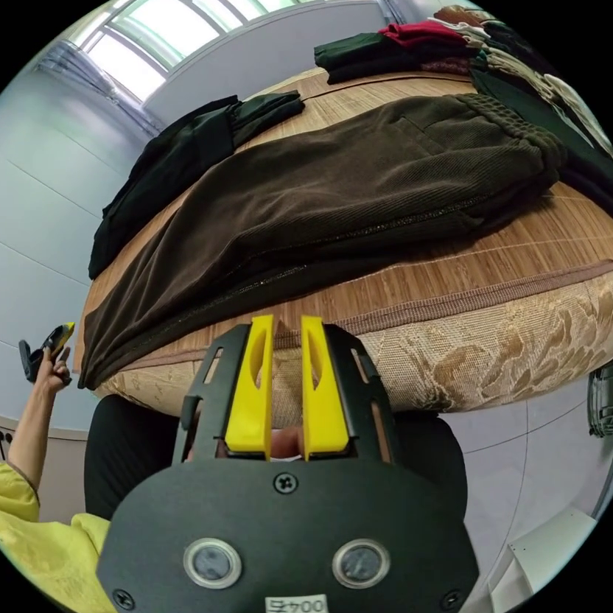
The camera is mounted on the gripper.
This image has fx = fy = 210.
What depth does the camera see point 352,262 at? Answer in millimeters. Approximately 181 millimeters
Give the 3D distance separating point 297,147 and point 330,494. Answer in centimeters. Approximately 36.4 centimeters
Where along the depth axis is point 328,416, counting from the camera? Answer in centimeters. Approximately 6.5 centimeters
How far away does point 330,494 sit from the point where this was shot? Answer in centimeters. Approximately 3.8 centimeters
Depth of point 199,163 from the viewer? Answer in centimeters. Approximately 46.6 centimeters
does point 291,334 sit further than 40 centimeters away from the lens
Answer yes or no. No
